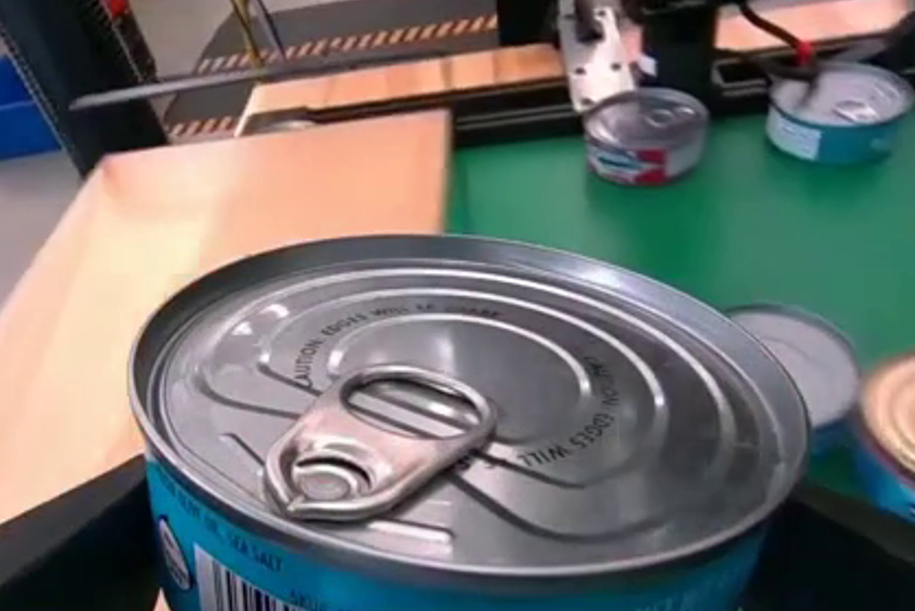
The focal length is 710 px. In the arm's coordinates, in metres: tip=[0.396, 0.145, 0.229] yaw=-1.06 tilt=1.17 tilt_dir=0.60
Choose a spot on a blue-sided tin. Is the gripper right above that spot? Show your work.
Blue-sided tin: pixel (473, 504)
Where the gripper would land: (446, 483)
Offset right in the picture ≈ 0.006 m
Offset up in the picture ≈ -0.025 m
Picture right, in the arm's axes = (cos(yaw), sin(yaw)) = (cos(-1.06), sin(-1.06)) = (0.489, -0.872)
Picture up, in the arm's axes = (-sin(yaw), cos(yaw)) = (0.872, 0.489)
Move = offset right × picture right + offset up × picture up = 0.006 × (0.489, -0.872) + (-0.025) × (0.872, 0.489) = (-0.019, -0.017) m
Goal = tip + move = (0.396, 0.145) + (-0.019, -0.017) = (0.377, 0.128) m
Length of the move = √((-0.019)² + (-0.017)²) = 0.025 m
Lined up (within 0.02 m)? 0.025 ≥ 0.02, so no
